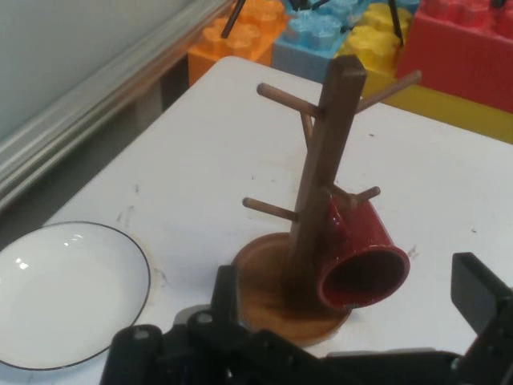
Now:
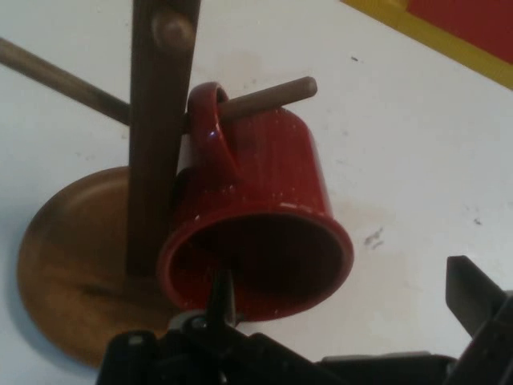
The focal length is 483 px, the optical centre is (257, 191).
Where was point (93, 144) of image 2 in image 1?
[235, 224]
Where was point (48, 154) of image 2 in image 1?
[213, 234]
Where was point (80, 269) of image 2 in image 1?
[260, 295]
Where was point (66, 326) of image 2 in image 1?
[264, 325]
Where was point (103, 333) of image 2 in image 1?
[283, 326]
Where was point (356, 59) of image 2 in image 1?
[374, 133]
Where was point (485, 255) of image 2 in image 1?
[482, 251]
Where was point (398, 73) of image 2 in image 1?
[404, 138]
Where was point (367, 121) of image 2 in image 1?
[391, 176]
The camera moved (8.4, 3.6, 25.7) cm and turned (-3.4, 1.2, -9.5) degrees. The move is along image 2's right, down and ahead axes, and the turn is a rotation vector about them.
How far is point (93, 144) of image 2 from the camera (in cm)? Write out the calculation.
Match in image 1: (235, 224)
Lens distortion: small
With the camera's turn undone = (235, 224) rotated by (3.4, -1.2, 9.5) degrees = (222, 191)
Shift in x = 222 − 93 = 129 px
Pixels from centre = 222 − 257 = -35 px
Depth = (focal length × move right − pixels from centre × move ahead) ÷ shift = (483 × 8.4 − (-35) × 25.7) ÷ 129 = (4057.2 − (-899.5)) ÷ 129 = 4956.7 ÷ 129 = 38.4 cm
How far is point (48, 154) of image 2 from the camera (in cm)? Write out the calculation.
Match in image 1: (213, 234)
Lens distortion: small
With the camera's turn undone = (213, 234) rotated by (3.4, -1.2, 9.5) degrees = (199, 197)
Shift in x = 199 − 48 = 151 px
Pixels from centre = 199 − 257 = -58 px
Depth = (focal length × move right − pixels from centre × move ahead) ÷ shift = (483 × 8.4 − (-58) × 25.7) ÷ 151 = (4057.2 − (-1490.6)) ÷ 151 = 5547.8 ÷ 151 = 36.7 cm
